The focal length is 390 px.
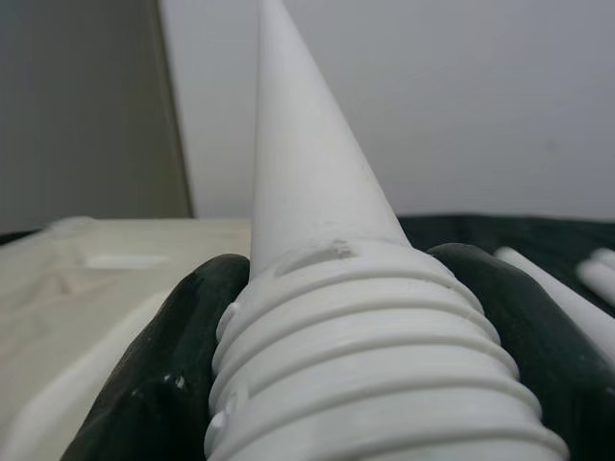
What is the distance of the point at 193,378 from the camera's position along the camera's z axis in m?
0.061

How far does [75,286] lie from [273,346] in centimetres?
34.0

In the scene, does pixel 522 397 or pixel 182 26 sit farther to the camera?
pixel 182 26

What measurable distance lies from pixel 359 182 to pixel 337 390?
4.2 centimetres

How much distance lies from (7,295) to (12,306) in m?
0.029

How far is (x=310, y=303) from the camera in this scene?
61mm

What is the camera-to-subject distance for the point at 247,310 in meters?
0.063

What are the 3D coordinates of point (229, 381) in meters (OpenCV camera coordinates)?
(-0.012, 0.025, 0.061)

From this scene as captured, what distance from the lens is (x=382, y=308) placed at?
6.2cm

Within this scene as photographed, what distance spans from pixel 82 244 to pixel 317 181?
448mm

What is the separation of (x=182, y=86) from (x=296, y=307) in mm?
570

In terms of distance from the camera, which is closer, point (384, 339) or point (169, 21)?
point (384, 339)

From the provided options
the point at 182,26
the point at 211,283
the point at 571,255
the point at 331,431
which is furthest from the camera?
the point at 182,26

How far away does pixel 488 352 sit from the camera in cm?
6.3

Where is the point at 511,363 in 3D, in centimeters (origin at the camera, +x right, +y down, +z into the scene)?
(3.3, 2.3, 6.4)

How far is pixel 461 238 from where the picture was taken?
0.415 meters

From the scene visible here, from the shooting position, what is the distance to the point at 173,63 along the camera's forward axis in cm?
55.2

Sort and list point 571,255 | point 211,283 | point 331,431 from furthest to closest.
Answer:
1. point 571,255
2. point 211,283
3. point 331,431

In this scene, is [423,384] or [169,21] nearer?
[423,384]

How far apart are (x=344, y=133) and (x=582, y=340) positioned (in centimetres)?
6.3

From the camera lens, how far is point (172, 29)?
0.538 meters

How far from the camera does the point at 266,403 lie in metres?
0.058

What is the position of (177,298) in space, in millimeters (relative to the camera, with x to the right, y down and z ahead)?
(-23, 13, 68)
